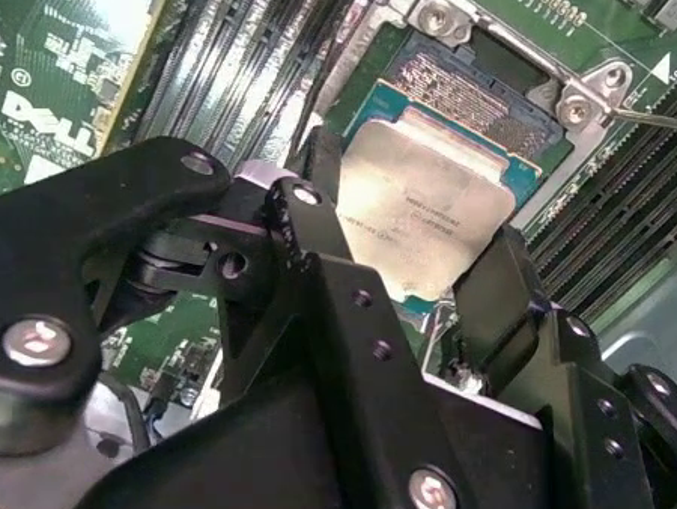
farther from camera: point (358, 366) or point (444, 62)?
Answer: Point (444, 62).
How far does the socket at (476, 91) lie from the point of view of this shot?
Answer: 6 inches.
what depth is the cpu at (418, 214) at
Answer: 6 inches.
How far into the scene is point (665, 86), counting from the camera?
Answer: 6 inches.
What's the distance from my viewpoint to point (503, 217)?
Answer: 6 inches.
Point (394, 142) or point (452, 508), which one's closer?
Answer: Point (452, 508).
Work out how far the socket at (476, 91) is from point (452, 508).
Answer: 5 inches.
